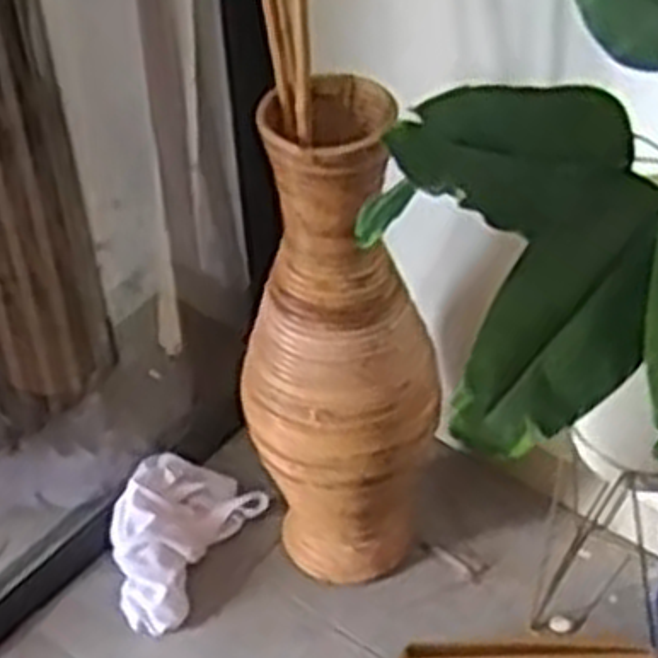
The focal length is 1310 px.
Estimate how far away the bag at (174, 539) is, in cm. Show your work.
Edge pixels: (235, 479), (127, 624)
Real size ≈ 25.5 cm
Size in pixels = sqrt((235 - 127)^2 + (624 - 479)^2) = 181 px
Depth = focal length * real size / size in pixels = 1310 * 25.5 / 181 = 184.6 cm
